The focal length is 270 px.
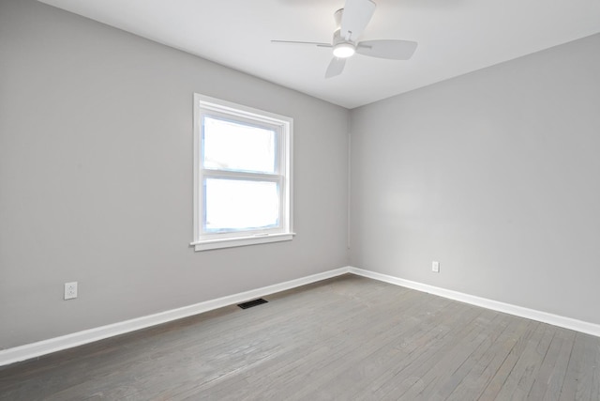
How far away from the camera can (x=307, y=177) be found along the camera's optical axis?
3.78 meters

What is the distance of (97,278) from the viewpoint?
221cm

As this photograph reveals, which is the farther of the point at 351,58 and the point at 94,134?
the point at 351,58

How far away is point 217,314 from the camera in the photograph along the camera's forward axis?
272 centimetres

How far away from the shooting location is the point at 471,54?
267cm

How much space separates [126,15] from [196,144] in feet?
3.67

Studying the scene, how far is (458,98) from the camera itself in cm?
316

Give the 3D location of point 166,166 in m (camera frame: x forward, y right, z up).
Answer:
(2.57, -1.25, 0.32)

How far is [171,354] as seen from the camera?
6.60 ft

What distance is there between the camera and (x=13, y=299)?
190 centimetres

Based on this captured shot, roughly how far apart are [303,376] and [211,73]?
2845mm

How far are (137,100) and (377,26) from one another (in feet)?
7.01

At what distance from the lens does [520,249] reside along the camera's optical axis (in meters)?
2.72

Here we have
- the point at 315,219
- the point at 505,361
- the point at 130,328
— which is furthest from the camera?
the point at 315,219

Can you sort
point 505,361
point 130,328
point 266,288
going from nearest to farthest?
point 505,361, point 130,328, point 266,288

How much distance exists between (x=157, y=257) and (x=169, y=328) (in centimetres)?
63

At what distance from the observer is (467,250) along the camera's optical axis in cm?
310

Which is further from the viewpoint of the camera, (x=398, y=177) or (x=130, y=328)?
(x=398, y=177)

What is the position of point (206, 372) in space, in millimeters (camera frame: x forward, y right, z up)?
(1811, -617, -1135)

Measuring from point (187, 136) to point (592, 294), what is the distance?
3.90m

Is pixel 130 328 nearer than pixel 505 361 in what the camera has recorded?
No

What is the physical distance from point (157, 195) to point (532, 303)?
3705 millimetres

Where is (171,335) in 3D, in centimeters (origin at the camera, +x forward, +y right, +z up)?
(229, -108, -113)
